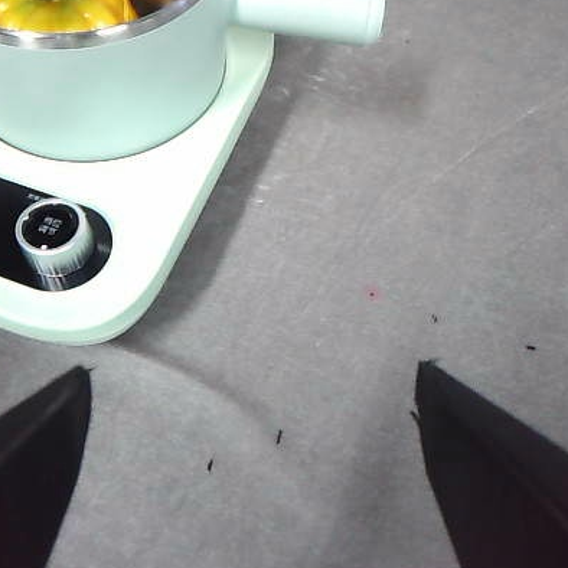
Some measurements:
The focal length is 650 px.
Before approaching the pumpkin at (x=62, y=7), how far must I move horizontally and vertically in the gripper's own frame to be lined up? left 9.6 cm; up 5.7 cm
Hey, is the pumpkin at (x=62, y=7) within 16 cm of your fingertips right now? no
